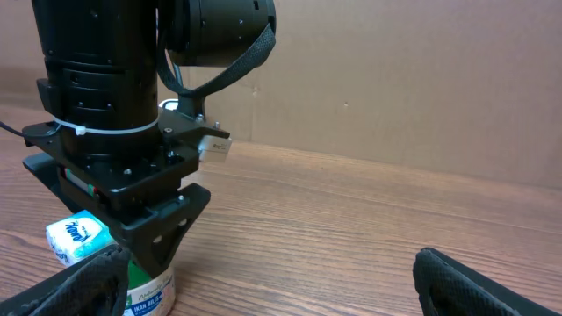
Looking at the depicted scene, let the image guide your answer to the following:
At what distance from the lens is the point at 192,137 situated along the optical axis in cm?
22.9

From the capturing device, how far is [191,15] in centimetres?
15.3

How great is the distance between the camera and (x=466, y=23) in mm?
491

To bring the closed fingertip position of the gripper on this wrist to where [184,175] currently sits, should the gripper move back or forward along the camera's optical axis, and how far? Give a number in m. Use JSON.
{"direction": "forward", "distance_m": 0.095}

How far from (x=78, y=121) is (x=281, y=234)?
28.2 centimetres

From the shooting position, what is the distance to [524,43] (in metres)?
0.488

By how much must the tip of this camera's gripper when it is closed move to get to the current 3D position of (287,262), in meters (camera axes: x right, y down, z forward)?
(0.011, 0.090, 0.243)

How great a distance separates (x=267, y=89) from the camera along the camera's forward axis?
59.8 centimetres

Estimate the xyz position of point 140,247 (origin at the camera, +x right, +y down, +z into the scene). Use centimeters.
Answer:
(-8.1, 5.3, 16.6)

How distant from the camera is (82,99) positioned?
5.83 inches

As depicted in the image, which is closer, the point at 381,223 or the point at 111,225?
the point at 111,225

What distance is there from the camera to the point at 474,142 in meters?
0.566

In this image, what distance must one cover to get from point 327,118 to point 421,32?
0.231 meters

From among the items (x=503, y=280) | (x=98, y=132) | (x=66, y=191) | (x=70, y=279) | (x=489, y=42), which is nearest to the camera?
(x=70, y=279)

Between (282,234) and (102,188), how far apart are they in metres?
0.264

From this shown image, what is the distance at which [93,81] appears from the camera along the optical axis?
5.70 inches

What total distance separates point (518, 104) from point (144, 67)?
0.640m

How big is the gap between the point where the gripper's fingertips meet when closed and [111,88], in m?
0.125

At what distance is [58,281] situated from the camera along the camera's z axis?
68 millimetres

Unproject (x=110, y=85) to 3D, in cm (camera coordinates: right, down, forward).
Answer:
(-8.8, -3.7, 14.8)

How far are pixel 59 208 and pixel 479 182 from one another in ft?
2.407

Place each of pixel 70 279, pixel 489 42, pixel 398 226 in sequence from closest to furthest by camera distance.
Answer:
pixel 70 279
pixel 398 226
pixel 489 42

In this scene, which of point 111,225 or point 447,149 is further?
point 447,149

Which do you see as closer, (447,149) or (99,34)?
(99,34)

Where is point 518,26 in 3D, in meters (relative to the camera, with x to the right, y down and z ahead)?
(0.409, -0.222, 0.481)

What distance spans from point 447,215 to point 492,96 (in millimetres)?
254

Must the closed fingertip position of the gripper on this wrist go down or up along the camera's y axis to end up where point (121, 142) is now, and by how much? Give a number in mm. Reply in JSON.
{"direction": "up", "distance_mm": 43}
